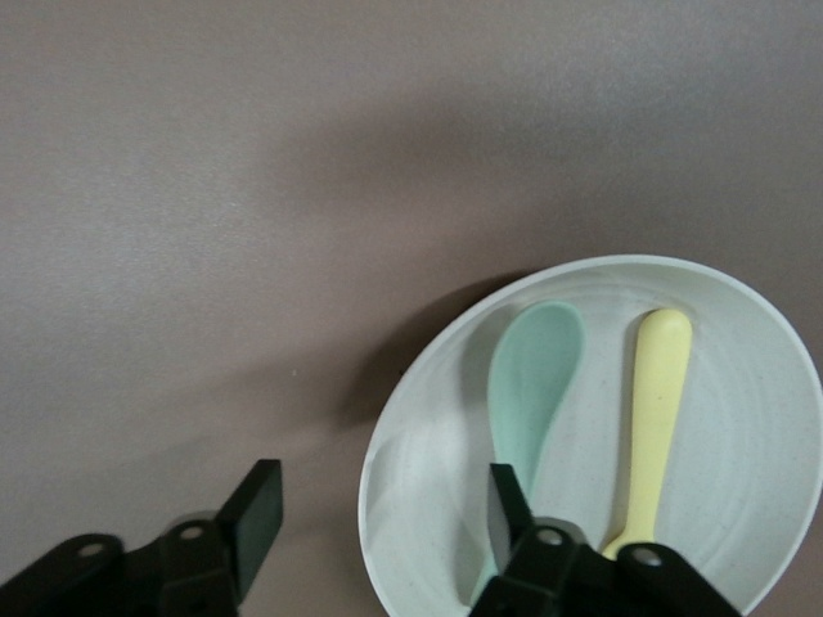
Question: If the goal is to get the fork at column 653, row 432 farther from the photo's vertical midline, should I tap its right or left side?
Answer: Left.

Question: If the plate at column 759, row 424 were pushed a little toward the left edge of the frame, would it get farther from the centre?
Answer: No.

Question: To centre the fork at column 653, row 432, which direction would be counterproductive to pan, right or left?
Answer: Left.

